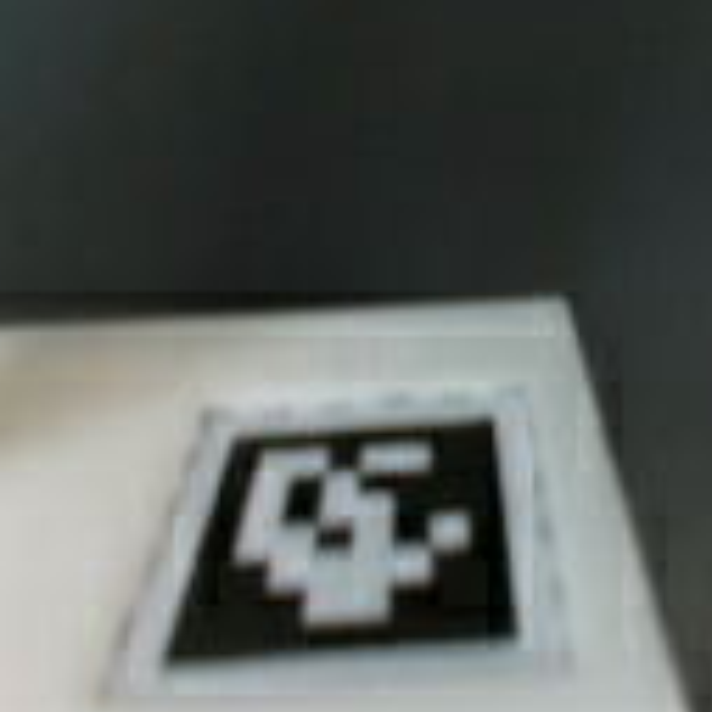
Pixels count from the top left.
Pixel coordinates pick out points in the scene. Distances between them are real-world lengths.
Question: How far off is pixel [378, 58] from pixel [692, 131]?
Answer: about 4.9 cm

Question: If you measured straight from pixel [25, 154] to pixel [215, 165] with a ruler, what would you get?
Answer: about 2.7 cm

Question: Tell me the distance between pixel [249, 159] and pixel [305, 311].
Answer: about 1.6 cm

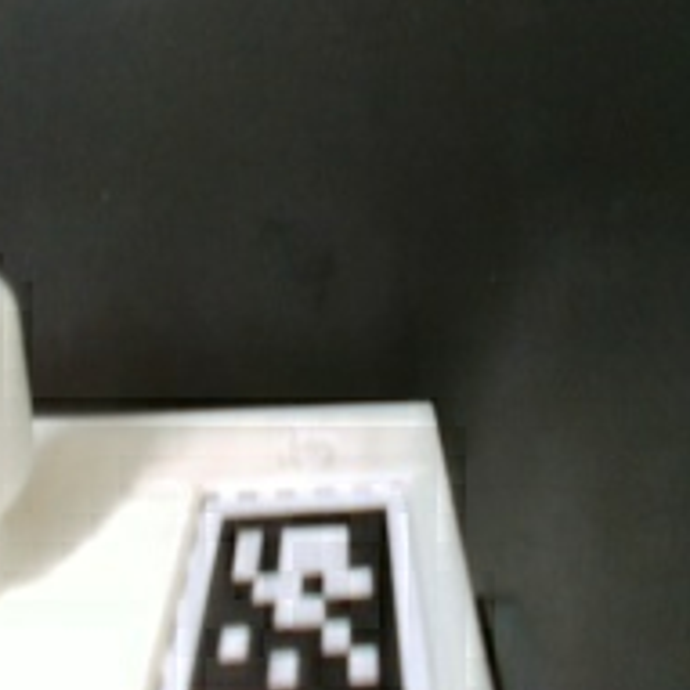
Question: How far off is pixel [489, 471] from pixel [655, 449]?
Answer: about 3.0 cm

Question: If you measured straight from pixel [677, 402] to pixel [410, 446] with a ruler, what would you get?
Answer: about 5.5 cm

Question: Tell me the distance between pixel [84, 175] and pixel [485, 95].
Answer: about 6.3 cm

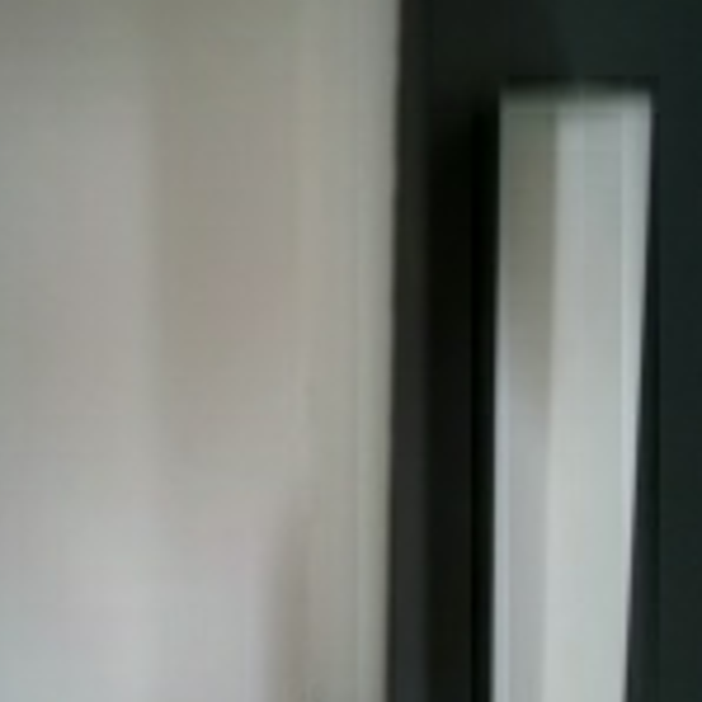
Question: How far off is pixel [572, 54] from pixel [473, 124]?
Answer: about 2.6 cm

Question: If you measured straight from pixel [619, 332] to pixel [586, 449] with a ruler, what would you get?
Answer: about 1.6 cm

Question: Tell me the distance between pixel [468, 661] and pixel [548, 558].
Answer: about 4.1 cm

